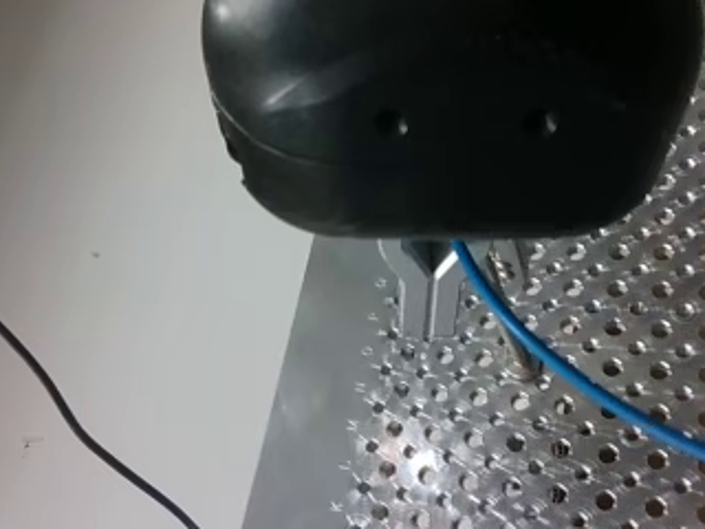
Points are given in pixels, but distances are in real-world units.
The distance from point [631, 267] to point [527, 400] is 0.081 m.
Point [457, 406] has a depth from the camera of 0.319 m.
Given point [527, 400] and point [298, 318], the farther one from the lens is point [298, 318].
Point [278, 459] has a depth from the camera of 0.340 m.
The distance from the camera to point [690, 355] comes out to 0.290 m.
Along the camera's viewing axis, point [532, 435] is 0.299 m out.
